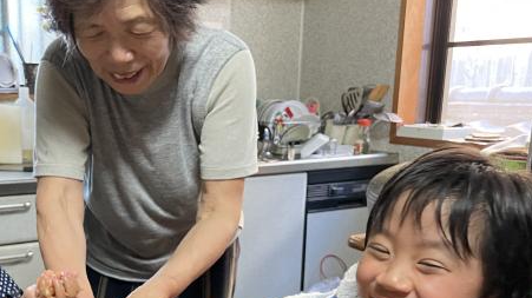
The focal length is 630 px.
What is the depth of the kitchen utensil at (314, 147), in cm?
293.4
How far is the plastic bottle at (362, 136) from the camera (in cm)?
313.3
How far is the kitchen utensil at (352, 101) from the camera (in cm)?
319.7
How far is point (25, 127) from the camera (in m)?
2.543
